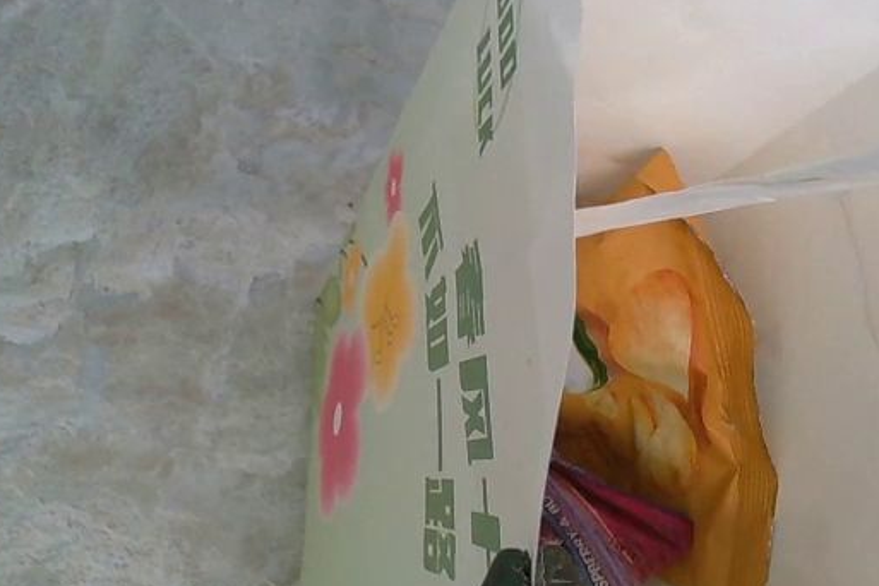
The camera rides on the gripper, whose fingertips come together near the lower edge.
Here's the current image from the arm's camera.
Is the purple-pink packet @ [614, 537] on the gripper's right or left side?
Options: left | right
right

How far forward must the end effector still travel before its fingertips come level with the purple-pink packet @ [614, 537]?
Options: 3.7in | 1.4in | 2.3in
3.7in

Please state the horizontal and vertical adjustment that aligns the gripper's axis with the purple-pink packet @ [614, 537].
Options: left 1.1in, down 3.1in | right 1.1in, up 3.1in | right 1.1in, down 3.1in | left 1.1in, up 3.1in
right 1.1in, down 3.1in

